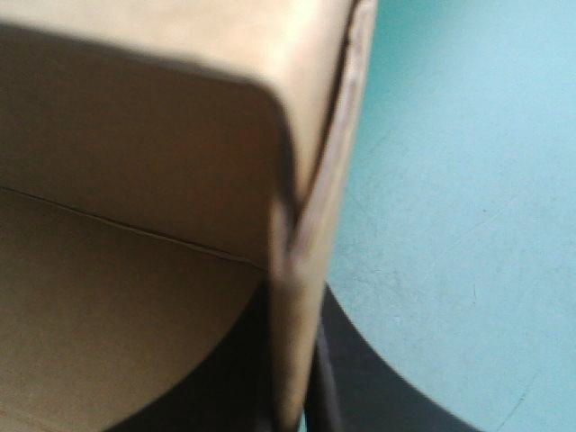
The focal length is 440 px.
Query: What distance is there between the point at <142, 400> and the point at <550, 39>?
A) 0.392 m B) 0.180 m
Result: A) 0.392 m
Query: is the point at <550, 39> more distant from the lens than the point at <396, 398>
A) Yes B) No
Result: A) Yes
Query: Going by depth from the camera, is the point at <564, 84> the nearer one relative to the point at <234, 356>?
A) Yes B) No
Result: B) No
